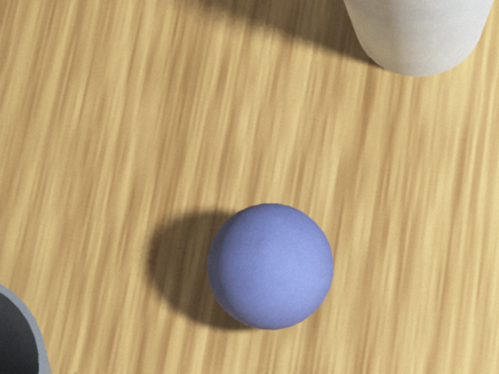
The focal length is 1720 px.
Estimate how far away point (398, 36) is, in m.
0.783
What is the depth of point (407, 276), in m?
0.792
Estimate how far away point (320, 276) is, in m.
0.752
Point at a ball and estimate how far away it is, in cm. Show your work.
Location: (270, 266)
Edge pixels: (207, 266), (333, 266)
Apparent size = 333 - 207 = 126 px
True size ≈ 5.6 cm
Distance = focal length * true size / apparent size = 1720 * 5.6 / 126 = 76.4 cm
